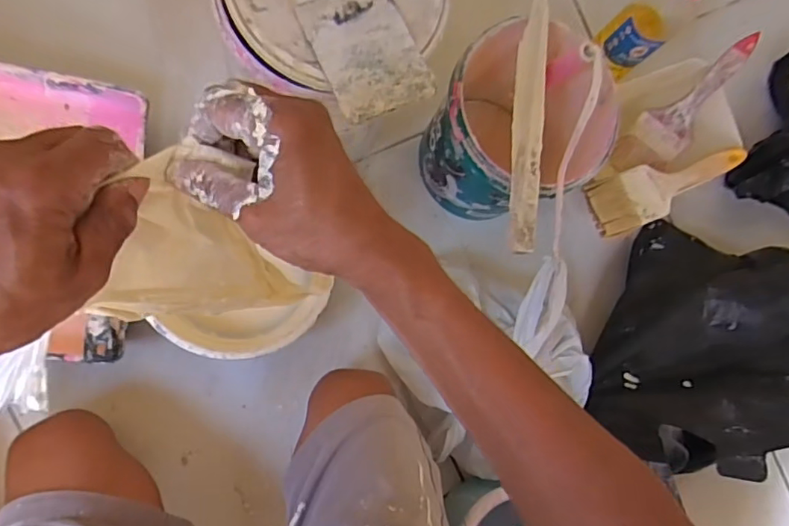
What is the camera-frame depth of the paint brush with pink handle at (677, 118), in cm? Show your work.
Edge pixels: (621, 171), (760, 33)
Real size across the view ≈ 23.3 cm
Size in the image = √((760 − 621)² + (171 − 33)²) = 196 px
Focal length ≈ 530 px
Distance = focal length × real size / size in the image = 530 × 23.3 / 196 = 63.0 cm
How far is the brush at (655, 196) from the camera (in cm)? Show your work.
Edge pixels: (594, 221), (746, 150)
Real size across the view ≈ 18.5 cm
Size in the image = √((746 − 594)² + (221 − 150)²) = 168 px
Distance = focal length × real size / size in the image = 530 × 18.5 / 168 = 58.4 cm
